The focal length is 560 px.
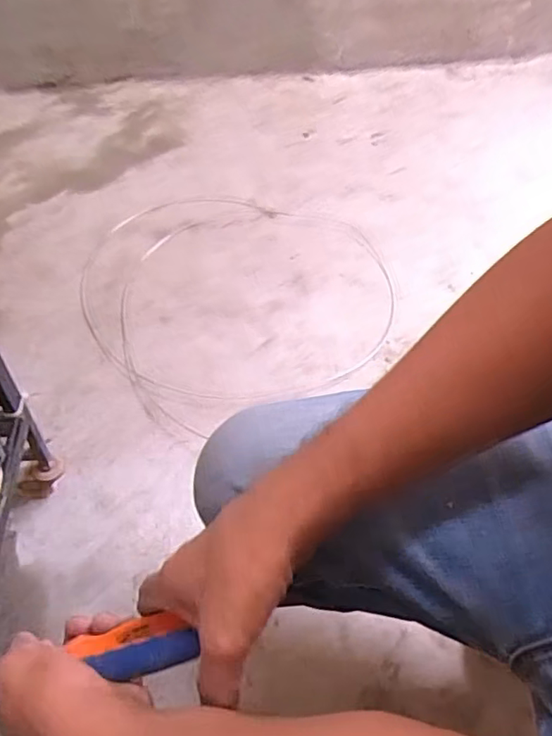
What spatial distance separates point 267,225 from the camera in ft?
3.359

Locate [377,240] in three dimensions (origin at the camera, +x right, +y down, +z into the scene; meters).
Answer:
(0.187, -0.234, 1.023)

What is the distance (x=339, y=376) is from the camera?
2.686 ft

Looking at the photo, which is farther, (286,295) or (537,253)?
(286,295)

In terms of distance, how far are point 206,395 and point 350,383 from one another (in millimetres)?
211

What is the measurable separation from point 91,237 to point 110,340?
0.243 meters

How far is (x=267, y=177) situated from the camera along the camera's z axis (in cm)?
110.4

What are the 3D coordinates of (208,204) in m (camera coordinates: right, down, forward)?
(-0.126, -0.304, 1.032)

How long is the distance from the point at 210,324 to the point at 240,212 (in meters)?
0.284

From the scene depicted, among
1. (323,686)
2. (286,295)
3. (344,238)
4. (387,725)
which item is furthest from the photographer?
(344,238)

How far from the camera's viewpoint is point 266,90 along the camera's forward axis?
52.77 inches

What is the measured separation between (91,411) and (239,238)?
0.424 metres

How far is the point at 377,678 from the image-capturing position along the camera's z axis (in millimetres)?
563

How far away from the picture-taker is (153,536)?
2.124 ft

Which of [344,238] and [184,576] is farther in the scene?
[344,238]

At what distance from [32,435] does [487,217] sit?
3.045 ft

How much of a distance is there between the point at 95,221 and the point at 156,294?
0.214 meters

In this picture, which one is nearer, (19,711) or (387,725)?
(387,725)

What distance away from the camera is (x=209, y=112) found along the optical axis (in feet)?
4.198

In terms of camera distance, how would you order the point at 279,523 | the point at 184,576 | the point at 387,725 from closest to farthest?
the point at 387,725 < the point at 279,523 < the point at 184,576

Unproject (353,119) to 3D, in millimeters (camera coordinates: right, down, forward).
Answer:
(185, -590, 1321)

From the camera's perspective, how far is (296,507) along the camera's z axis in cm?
28.4

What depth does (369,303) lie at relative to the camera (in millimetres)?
928
